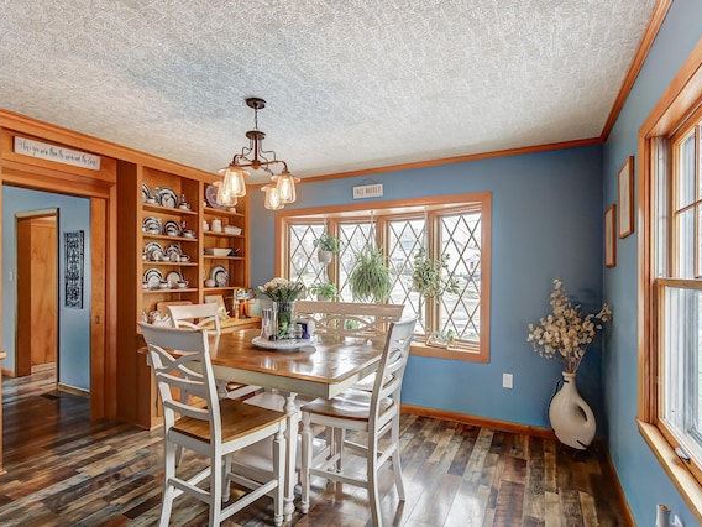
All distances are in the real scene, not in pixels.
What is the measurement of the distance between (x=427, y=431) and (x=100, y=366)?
2754 mm

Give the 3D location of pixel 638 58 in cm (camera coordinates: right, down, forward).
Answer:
(129, -92, 186)

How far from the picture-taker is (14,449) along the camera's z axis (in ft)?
9.24

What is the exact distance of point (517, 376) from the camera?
327 centimetres

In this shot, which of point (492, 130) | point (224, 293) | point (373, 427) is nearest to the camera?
point (373, 427)

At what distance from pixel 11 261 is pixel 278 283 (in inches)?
163

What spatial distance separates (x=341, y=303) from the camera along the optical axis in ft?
10.2

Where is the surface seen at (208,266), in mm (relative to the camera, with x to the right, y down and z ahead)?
(-1543, 33, 4374)

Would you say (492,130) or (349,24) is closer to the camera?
(349,24)

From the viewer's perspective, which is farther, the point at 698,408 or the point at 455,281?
the point at 455,281

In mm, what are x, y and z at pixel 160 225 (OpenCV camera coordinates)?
(-1768, -349, 3739)

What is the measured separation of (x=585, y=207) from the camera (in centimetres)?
306

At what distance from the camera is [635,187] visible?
1997 millimetres

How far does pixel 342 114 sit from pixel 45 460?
9.85 ft

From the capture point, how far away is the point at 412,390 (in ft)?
12.1

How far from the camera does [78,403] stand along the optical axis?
3.81 metres

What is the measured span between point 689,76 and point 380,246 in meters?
2.91

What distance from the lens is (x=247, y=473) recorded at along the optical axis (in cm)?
227

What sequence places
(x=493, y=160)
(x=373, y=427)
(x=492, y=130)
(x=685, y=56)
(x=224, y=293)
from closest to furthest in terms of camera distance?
(x=685, y=56) → (x=373, y=427) → (x=492, y=130) → (x=493, y=160) → (x=224, y=293)

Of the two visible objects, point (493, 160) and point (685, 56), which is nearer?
point (685, 56)

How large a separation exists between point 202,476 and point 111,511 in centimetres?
56

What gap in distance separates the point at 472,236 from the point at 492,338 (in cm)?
89

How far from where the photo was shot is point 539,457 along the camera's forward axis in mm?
2821
